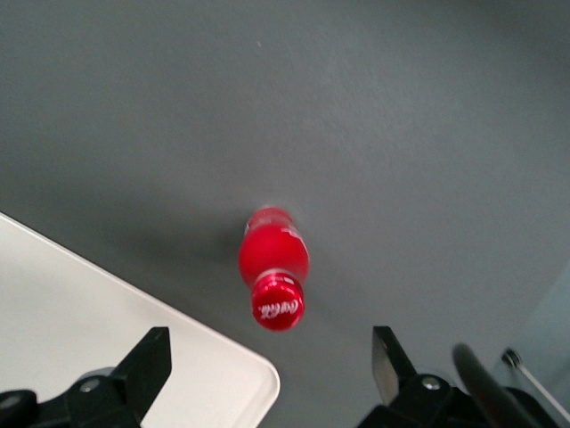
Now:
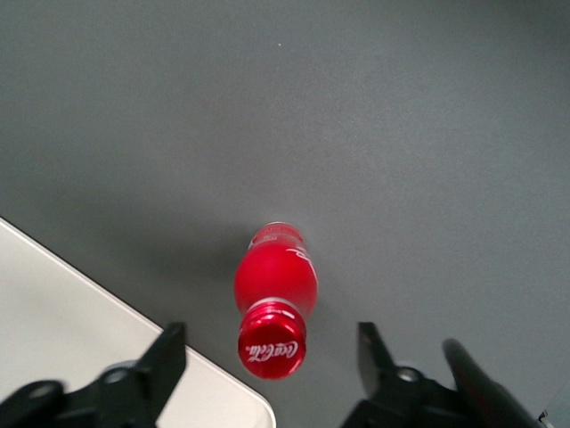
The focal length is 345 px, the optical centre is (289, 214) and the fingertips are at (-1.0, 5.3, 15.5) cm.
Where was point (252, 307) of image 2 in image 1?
[259, 277]
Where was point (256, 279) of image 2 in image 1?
[259, 255]
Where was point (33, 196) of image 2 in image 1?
[30, 191]
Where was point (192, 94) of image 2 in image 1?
[182, 94]
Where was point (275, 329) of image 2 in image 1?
[279, 292]
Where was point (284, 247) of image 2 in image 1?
[278, 228]
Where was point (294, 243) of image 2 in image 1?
[286, 224]
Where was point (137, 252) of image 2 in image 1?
[138, 239]
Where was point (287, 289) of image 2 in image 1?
[285, 261]
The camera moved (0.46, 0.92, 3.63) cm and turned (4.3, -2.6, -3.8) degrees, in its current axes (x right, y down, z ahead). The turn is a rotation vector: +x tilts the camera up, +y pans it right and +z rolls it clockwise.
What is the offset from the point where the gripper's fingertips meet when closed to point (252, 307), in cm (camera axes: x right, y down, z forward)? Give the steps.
In image 1: (259, 277)
Lens distortion: small
Without the rotation = (259, 277) rotated by (-4.3, 2.6, 3.8) degrees = (269, 302)
Disparity in x = 269 - 252 = 17 px
Pixels from centre = 269 - 289 = -20 px
Depth = (focal length × move right - pixels from centre × move ahead) / disparity = (345 × 0.46 - (-20) × 3.63) / 17 = (158.7 - (-72.6)) / 17 = 231.3 / 17 = 13.6 cm
Right of the camera = (x - centre x) × depth / focal length = (252 - 289) × 13.6 / 345 = -1.5 cm
Down from the camera = (y - centre y) × depth / focal length = (307 - 214) × 13.6 / 345 = 3.7 cm
Offset = (right, down, depth) - fingertips = (-1.5, 3.7, 13.6) - (-1.0, 5.3, 15.5) = (-0.5, -1.6, -1.9) cm
Between the fingers? no
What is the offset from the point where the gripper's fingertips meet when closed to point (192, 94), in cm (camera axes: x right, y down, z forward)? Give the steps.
In image 1: (182, 94)
Lens distortion: small
Without the rotation = (182, 94) rotated by (-4.3, 2.6, 3.8) degrees = (208, 118)
Disparity in y = 118 - 94 = 24 px
Pixels from centre = 118 - 214 = -96 px
Depth = (focal length × move down - pixels from centre × move ahead) / disparity = (345 × 0.92 - (-96) × 3.63) / 24 = (317.4 - (-348.48)) / 24 = 665.88 / 24 = 27.7 cm
Right of the camera ≈ -7.8 cm
Down from the camera ≈ -9.8 cm
Offset = (right, down, depth) - fingertips = (-7.8, -9.8, 27.7) - (-1.0, 5.3, 15.5) = (-6.8, -15.1, 12.2) cm
Between the fingers? no
